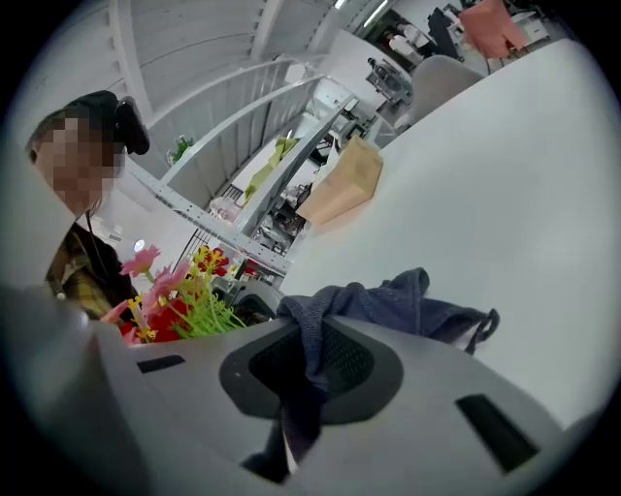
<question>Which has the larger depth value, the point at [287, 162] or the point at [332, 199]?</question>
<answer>point at [287, 162]</answer>
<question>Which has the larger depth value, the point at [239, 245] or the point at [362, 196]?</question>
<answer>point at [239, 245]</answer>
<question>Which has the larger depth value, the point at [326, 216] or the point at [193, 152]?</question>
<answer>point at [193, 152]</answer>
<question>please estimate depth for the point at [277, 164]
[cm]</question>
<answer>70.6</answer>
